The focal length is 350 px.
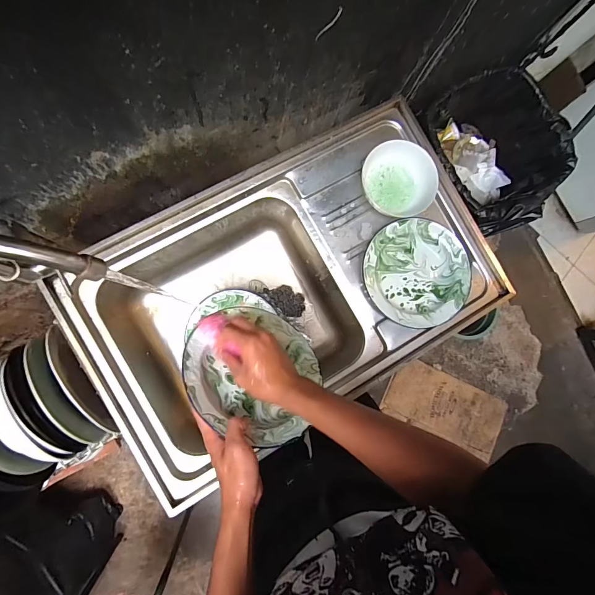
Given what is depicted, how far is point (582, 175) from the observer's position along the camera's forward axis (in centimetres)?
147.4

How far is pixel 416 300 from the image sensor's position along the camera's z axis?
703 millimetres

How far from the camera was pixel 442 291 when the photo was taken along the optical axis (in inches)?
27.92

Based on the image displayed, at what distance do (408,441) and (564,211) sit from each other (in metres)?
1.637

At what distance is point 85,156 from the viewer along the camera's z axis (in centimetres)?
48.6

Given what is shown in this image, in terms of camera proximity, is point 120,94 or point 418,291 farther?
point 418,291

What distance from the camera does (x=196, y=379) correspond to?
47.1cm

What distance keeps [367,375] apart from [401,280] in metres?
0.201

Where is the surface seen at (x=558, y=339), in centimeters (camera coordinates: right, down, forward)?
(117.5, 19.1, 157.9)

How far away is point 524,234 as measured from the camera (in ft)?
4.995

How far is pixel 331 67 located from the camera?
0.589m

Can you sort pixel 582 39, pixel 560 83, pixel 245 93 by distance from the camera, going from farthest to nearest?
pixel 560 83 → pixel 582 39 → pixel 245 93

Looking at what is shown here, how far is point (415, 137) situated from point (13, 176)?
26.99 inches

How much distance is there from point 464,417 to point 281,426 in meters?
1.257

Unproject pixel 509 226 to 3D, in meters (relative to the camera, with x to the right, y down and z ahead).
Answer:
(0.569, -0.191, 0.941)

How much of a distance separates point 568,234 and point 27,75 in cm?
187.7

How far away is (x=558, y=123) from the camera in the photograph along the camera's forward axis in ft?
3.135

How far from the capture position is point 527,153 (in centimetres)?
106.0

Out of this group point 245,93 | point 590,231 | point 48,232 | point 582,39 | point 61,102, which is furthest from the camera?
point 590,231

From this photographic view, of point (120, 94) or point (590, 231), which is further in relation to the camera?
point (590, 231)

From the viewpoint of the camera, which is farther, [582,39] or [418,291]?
[582,39]

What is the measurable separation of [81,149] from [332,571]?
570 millimetres

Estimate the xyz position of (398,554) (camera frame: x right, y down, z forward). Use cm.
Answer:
(8.4, 21.4, 29.3)
